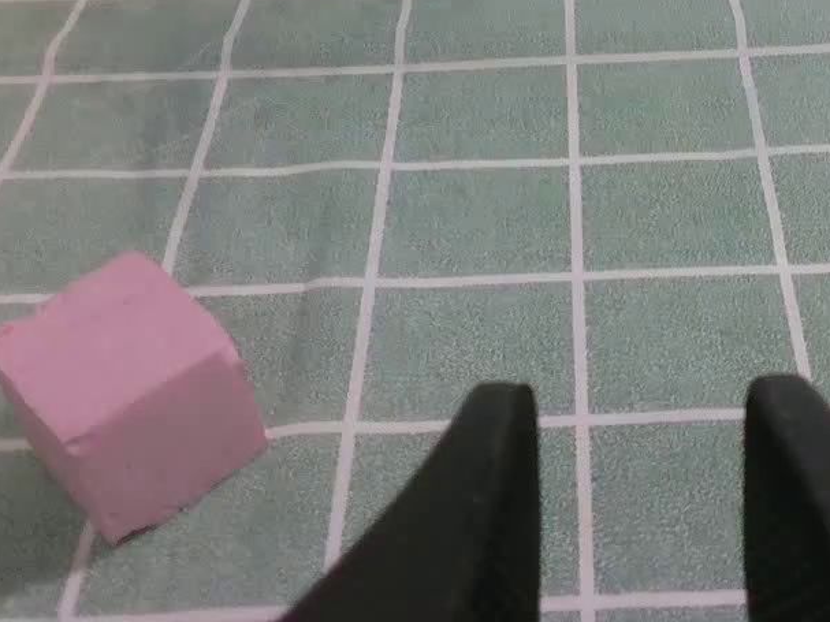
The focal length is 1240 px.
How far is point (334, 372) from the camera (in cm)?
24.2
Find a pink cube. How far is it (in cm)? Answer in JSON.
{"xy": [114, 364], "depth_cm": 19.7}
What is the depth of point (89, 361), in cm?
19.7
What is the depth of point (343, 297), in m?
0.256
